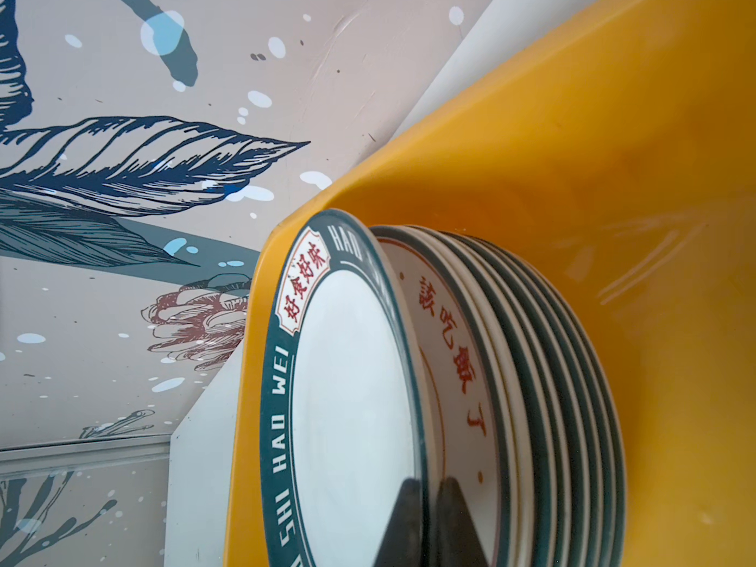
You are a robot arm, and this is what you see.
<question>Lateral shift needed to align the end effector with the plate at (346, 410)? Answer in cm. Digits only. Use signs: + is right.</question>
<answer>-3.8</answer>
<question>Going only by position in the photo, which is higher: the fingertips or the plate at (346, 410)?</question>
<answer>the plate at (346, 410)</answer>
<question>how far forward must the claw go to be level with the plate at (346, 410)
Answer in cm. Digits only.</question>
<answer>7.1</answer>
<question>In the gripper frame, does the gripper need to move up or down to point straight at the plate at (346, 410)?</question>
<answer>down</answer>
